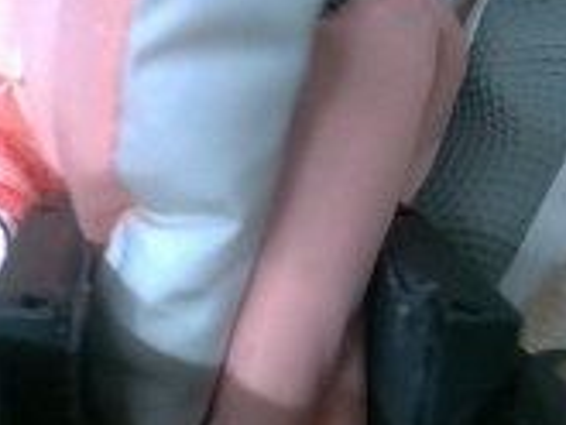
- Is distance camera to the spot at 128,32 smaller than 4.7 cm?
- nope
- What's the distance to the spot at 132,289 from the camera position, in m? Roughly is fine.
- About 0.07 m.
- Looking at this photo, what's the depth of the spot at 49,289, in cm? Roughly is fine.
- Looks like 7 cm.
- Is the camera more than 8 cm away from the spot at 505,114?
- yep
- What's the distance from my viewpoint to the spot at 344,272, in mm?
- 79 mm.
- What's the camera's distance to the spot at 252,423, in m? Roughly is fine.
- The depth is 0.08 m.
